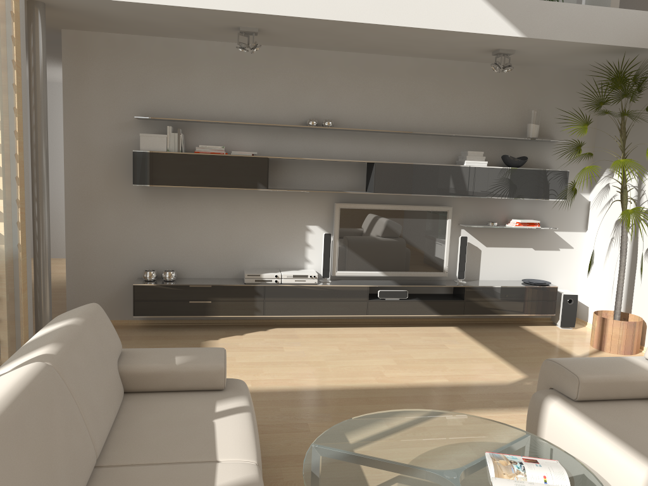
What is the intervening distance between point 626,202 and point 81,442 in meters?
4.89

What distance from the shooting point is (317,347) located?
196 inches

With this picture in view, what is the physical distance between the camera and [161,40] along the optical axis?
16.8ft

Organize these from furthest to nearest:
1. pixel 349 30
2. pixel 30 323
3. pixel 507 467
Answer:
pixel 349 30 > pixel 30 323 > pixel 507 467

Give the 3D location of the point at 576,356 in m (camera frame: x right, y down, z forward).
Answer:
(2.25, 1.02, 5.02)

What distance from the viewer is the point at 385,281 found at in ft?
18.8

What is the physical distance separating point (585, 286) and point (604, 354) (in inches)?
46.4

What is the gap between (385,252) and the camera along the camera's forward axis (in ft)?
18.6

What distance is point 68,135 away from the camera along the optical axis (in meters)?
5.11

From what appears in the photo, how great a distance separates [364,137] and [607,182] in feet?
8.45

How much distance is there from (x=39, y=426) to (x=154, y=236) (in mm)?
3751

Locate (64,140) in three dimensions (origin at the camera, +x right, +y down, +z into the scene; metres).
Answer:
(-2.36, -0.94, 5.10)

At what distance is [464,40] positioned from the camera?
4.76m

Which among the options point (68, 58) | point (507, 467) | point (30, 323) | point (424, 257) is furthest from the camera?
point (424, 257)

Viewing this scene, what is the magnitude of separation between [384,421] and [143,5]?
3.37 metres

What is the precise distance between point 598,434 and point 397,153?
360 centimetres

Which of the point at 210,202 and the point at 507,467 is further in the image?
the point at 210,202

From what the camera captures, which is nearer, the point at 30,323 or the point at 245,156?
the point at 30,323

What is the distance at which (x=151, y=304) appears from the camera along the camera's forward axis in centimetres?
514

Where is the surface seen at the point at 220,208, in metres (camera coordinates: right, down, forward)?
(-1.00, -0.33, 5.43)

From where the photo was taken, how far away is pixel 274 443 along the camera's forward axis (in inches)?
126

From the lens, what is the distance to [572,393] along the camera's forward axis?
9.59 ft
